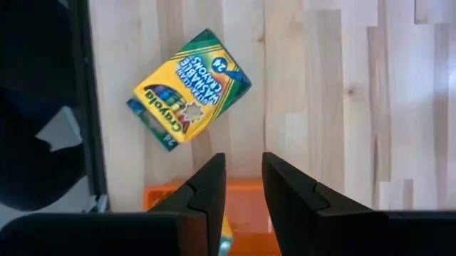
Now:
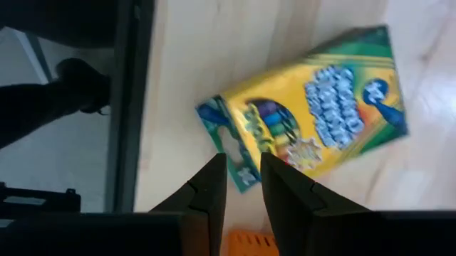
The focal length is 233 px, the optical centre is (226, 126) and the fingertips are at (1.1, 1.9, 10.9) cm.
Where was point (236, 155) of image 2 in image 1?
[159, 127]
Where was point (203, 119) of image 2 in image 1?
[133, 109]
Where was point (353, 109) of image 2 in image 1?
[211, 78]
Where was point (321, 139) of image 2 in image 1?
[199, 100]
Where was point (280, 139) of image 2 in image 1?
[174, 106]
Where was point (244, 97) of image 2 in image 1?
[142, 86]
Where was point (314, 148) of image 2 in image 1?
[197, 107]
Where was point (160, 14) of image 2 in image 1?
[96, 54]
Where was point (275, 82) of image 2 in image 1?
[157, 73]
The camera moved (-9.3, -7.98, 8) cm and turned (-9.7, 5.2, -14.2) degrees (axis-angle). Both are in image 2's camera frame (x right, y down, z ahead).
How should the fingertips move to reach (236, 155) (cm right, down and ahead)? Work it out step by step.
Match in image 1: (159, 127)
Lens distortion: small
Without the rotation = (159, 127) rotated by (9.7, -5.2, 14.2) degrees = (141, 67)
Parallax in x = 141 - 236 = -95 px
Pixels from centre = 141 - 226 = -85 px
Depth = (focal length * move right - pixels from centre * move ahead) / parallax = (233 * (-9.3) - (-85) * 8) / (-95) = (-2166.9 - (-680)) / (-95) = -1486.9 / (-95) = 15.7 cm
Right of the camera = (x - centre x) * depth / focal length = (236 - 226) * 15.7 / 233 = 0.7 cm
Down from the camera = (y - centre y) * depth / focal length = (155 - 126) * 15.7 / 233 = 2.0 cm
Offset = (right, down, depth) - fingertips = (0.7, 2.0, 15.7) - (1.1, 1.9, 10.9) = (-0.4, 0.1, 4.8) cm
If I closed now, would that point be between the fingertips? no
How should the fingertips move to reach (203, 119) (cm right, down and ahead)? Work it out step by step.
Match in image 1: (133, 109)
Lens distortion: small
Without the rotation = (133, 109) rotated by (9.7, -5.2, 14.2) degrees = (116, 40)
Parallax in x = 116 - 203 = -87 px
Pixels from centre = 116 - 226 = -110 px
Depth = (focal length * move right - pixels from centre * move ahead) / parallax = (233 * (-9.3) - (-110) * 8) / (-87) = (-2166.9 - (-880)) / (-87) = -1286.9 / (-87) = 14.8 cm
Right of the camera = (x - centre x) * depth / focal length = (203 - 226) * 14.8 / 233 = -1.5 cm
Down from the camera = (y - centre y) * depth / focal length = (119 - 126) * 14.8 / 233 = -0.4 cm
Offset = (right, down, depth) - fingertips = (-1.5, -0.4, 14.8) - (1.1, 1.9, 10.9) = (-2.6, -2.3, 3.9) cm
If I closed now, would that point be between the fingertips? no
